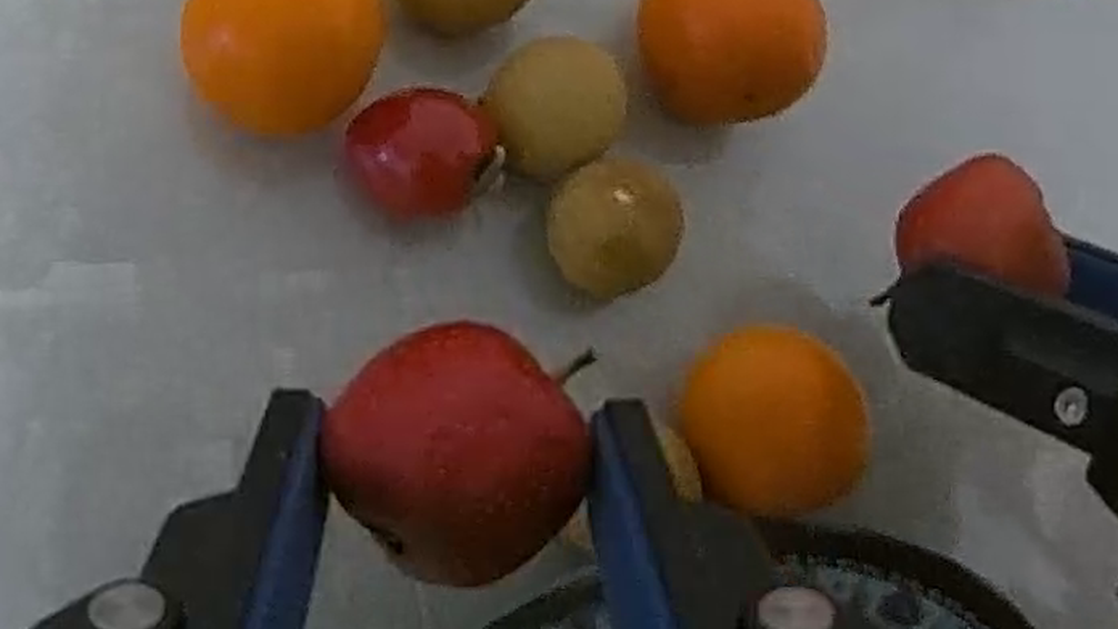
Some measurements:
<question>Let me know whether the red apple @ (449, 448) exceeds 7 cm in width.</question>
<answer>no</answer>
<question>please estimate depth for the red apple @ (449, 448)
(Unit: cm) Digits only.</question>
<answer>10.5</answer>
